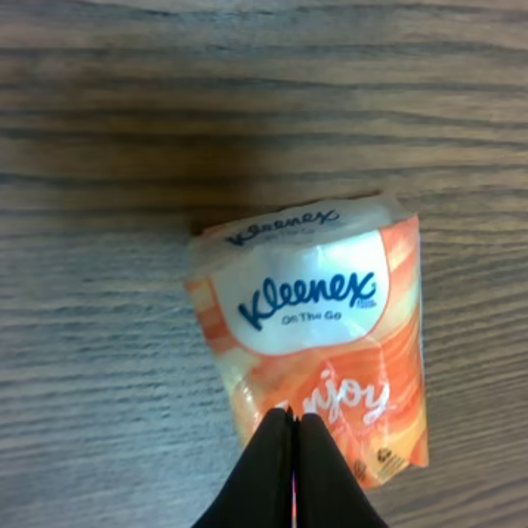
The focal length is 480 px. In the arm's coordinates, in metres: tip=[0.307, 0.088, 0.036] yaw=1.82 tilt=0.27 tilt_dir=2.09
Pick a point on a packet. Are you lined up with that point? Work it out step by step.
Packet: pixel (305, 283)
Where the gripper would land: (257, 335)
Gap right in the image: about 0.005 m
Gap up in the image: about 0.029 m
Image right, in the arm's axes = (cos(yaw), sin(yaw)) = (cos(1.82), sin(1.82)) = (-0.247, 0.969)
Image up, in the arm's axes = (-sin(yaw), cos(yaw)) = (-0.969, -0.247)
Move = gap right * image right + gap up * image up = 0.005 * (-0.247, 0.969) + 0.029 * (-0.969, -0.247) = (-0.029, -0.002) m
Goal = tip + move = (0.307, 0.088) + (-0.029, -0.002) = (0.278, 0.086) m
Distance to move = sqrt((-0.029)^2 + (-0.002)^2) = 0.029 m
Lined up (within 0.02 m)? 0.029 >= 0.02, so no
